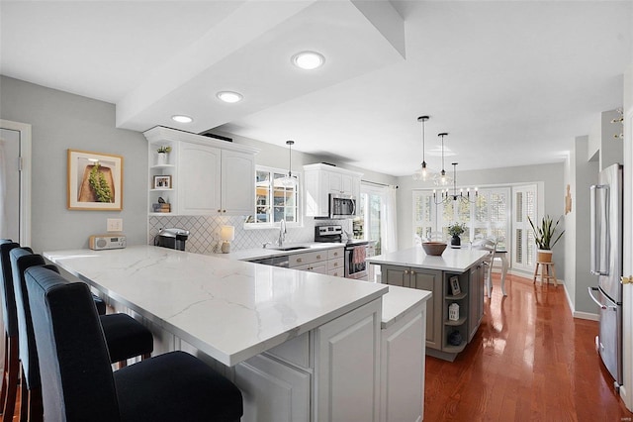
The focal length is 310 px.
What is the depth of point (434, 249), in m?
3.475
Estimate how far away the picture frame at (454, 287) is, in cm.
287.7
